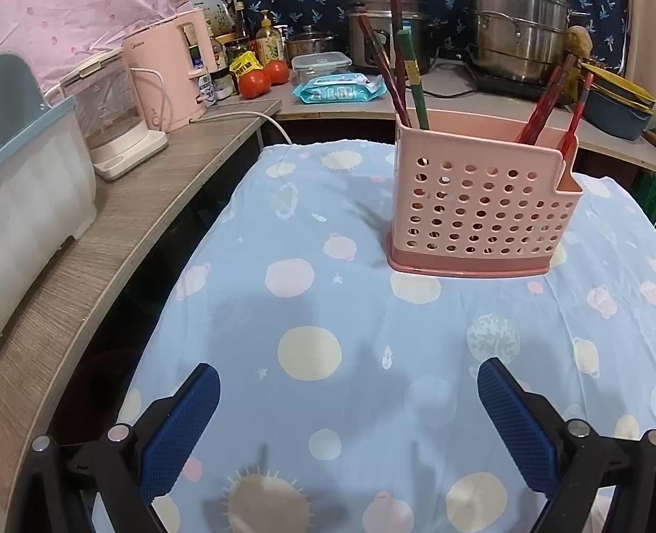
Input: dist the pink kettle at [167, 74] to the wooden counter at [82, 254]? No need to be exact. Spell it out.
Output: forty-one centimetres
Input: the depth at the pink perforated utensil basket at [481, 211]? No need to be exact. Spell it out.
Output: twenty-six centimetres
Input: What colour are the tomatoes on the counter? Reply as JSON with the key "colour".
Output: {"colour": "red"}
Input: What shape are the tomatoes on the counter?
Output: Round
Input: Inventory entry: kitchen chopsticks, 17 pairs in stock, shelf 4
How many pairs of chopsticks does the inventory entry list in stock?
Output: 17 pairs
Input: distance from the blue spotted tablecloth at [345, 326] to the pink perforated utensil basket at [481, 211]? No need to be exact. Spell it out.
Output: sixteen centimetres
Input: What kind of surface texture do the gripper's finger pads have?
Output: The pads have a fine, regular texture of small raised bumps.
